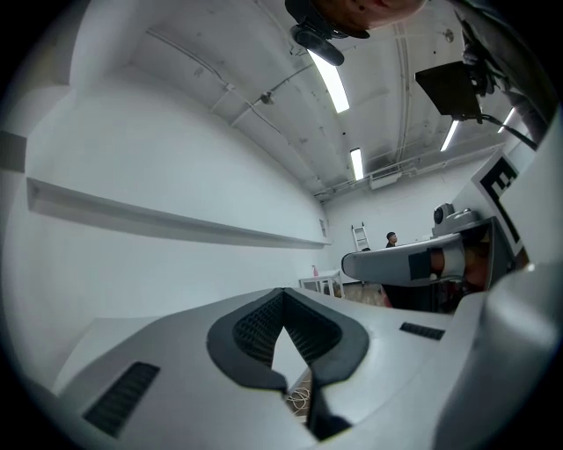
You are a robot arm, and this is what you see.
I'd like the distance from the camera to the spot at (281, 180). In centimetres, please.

Somewhere near 252 cm.

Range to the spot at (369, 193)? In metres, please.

It's about 4.01 m away.

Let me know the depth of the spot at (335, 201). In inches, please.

It's 182 in away.

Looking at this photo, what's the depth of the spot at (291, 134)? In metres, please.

I'd estimate 2.25 m.

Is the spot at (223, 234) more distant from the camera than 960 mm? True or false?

True.

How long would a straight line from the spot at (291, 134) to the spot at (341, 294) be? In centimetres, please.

Roughly 343 cm in a straight line.

